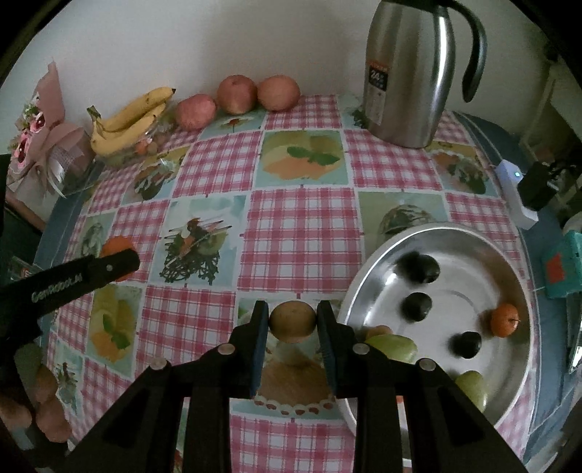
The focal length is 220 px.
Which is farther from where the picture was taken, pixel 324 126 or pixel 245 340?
pixel 324 126

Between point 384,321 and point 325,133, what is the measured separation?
0.263 meters

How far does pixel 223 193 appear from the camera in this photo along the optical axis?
0.882ft

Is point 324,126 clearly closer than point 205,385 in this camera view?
No

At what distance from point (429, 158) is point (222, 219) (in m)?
0.298

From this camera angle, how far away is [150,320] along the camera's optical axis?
21.1 cm

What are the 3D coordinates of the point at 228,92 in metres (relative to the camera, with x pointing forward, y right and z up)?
(0.307, -0.106, 0.274)

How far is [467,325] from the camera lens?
0.546ft

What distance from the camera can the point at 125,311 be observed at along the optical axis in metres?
0.218

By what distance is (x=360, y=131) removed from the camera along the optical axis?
0.296 m

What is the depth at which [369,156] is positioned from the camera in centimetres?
26.6

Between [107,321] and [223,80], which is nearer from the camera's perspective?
[107,321]

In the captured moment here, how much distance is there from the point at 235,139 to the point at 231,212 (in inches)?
5.55

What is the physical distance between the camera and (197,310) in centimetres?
21.1

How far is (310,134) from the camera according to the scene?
29.6 centimetres

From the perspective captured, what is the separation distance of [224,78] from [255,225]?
0.326 metres

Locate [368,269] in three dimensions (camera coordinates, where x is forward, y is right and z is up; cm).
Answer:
(17.4, 6.4, -1.6)

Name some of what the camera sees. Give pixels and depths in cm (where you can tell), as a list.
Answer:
- pink bouquet [47, 138]
- steel thermos jug [411, 69]
- small tangerine [504, 320]
- small brownish-yellow round fruit [291, 320]: 11.5 cm
- steel bowl [363, 287]: 17.3 cm
